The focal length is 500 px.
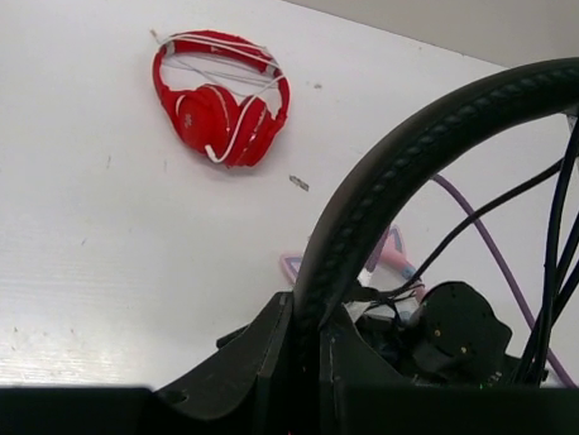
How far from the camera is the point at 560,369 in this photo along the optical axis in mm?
707

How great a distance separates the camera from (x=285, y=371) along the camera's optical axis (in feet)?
0.306

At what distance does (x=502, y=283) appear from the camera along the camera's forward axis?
732 millimetres

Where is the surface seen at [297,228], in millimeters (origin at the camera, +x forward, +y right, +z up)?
(655, 12, -15)

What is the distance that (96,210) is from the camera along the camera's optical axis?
0.582 meters

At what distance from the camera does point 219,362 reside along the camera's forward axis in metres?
0.091

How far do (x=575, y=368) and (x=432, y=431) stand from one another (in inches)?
33.23

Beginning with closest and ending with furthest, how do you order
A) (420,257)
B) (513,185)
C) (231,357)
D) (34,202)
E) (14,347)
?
(231,357)
(14,347)
(34,202)
(420,257)
(513,185)

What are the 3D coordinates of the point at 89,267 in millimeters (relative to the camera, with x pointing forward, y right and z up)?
(555, -218, -55)

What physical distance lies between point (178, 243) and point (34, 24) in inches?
12.73

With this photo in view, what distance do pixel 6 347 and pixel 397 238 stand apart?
1.525ft

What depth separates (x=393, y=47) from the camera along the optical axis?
0.839m

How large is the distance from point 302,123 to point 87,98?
27.8cm

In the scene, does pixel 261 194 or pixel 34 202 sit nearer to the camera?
pixel 34 202

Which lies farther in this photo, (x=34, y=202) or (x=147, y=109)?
(x=147, y=109)

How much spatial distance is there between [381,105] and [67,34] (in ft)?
1.447

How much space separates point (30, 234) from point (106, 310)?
114mm

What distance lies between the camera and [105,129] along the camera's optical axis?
0.622 metres

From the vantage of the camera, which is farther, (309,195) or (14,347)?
(309,195)

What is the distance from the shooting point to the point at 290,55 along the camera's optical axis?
758mm

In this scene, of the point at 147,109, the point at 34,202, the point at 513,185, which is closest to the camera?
the point at 34,202

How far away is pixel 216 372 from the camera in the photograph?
3.36 inches

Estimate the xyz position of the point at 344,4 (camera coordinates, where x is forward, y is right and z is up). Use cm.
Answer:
(79.8, 8.8, 33.5)
